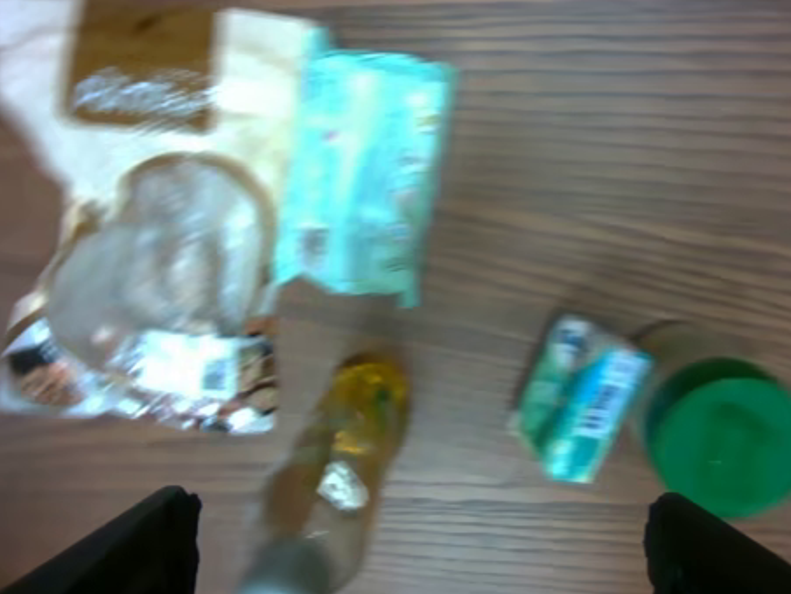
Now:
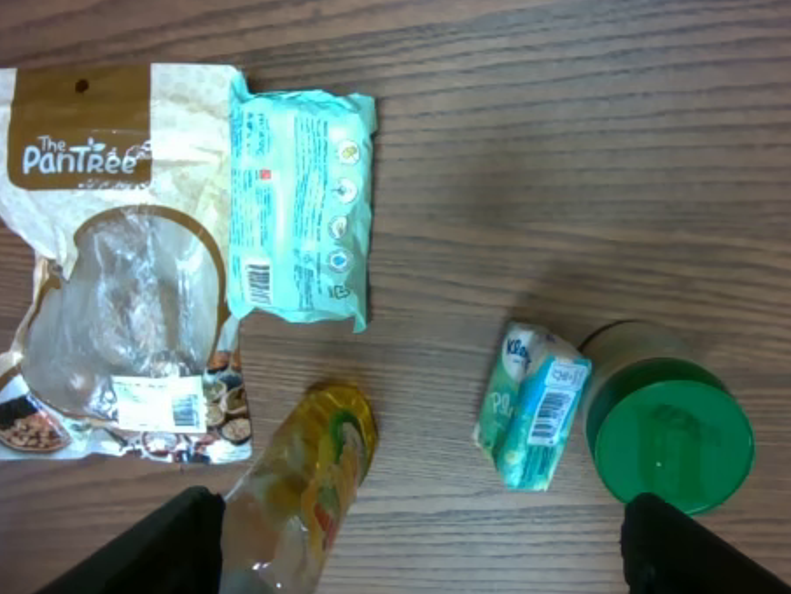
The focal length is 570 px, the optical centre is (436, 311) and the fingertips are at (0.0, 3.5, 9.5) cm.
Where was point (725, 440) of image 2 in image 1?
[785, 443]
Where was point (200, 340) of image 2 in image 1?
[238, 302]
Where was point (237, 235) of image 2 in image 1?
[293, 196]
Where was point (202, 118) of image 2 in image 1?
[272, 70]
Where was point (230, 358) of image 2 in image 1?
[267, 323]
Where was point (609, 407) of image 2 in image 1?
[672, 401]
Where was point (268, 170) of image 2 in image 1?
[337, 132]
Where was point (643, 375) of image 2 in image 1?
[709, 372]
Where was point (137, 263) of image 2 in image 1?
[185, 215]
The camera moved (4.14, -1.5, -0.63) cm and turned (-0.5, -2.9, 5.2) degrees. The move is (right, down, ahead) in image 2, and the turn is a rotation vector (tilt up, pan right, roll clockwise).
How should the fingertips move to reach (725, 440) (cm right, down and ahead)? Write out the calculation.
Same point in image 1: (785, 443)
Lens distortion: small
Corrected for the turn = (785, 443) rotated by (0.5, 2.9, -5.2) degrees = (836, 408)
Parallax in x = 836 - 725 = 111 px
Pixels from centre = 836 - 436 = 400 px
Depth = (focal length × move right - pixels from centre × move ahead) / parallax = (570 × 4.14 - 400 × (-0.63)) / 111 = (2359.8 - (-252)) / 111 = 2611.8 / 111 = 23.5 cm
Right of the camera = (x - centre x) × depth / focal length = (725 - 436) × 23.5 / 570 = 11.9 cm
Down from the camera = (y - centre y) × depth / focal length = (440 - 311) × 23.5 / 570 = 5.3 cm
Offset = (right, down, depth) - fingertips = (11.9, 5.3, 23.5) - (0.0, 3.5, 9.5) = (11.9, 1.8, 14.0) cm
Would the fingertips close on that exact spot? no
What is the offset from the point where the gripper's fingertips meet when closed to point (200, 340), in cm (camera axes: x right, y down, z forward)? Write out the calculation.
Same point in image 1: (238, 302)
Lens distortion: small
Corrected for the turn = (238, 302) rotated by (0.5, 2.9, -5.2) degrees = (270, 314)
Parallax in x = 270 - 200 = 70 px
Pixels from centre = 270 - 436 = -166 px
Depth = (focal length × move right - pixels from centre × move ahead) / parallax = (570 × 4.14 - (-166) × (-0.63)) / 70 = (2359.8 - 104.58) / 70 = 2255.22 / 70 = 32.2 cm
Right of the camera = (x - centre x) × depth / focal length = (200 - 436) × 32.2 / 570 = -13.3 cm
Down from the camera = (y - centre y) × depth / focal length = (340 - 311) × 32.2 / 570 = 1.6 cm
Offset = (right, down, depth) - fingertips = (-13.3, 1.6, 32.2) - (0.0, 3.5, 9.5) = (-13.3, -1.9, 22.7) cm
Would the fingertips close on that exact spot? no
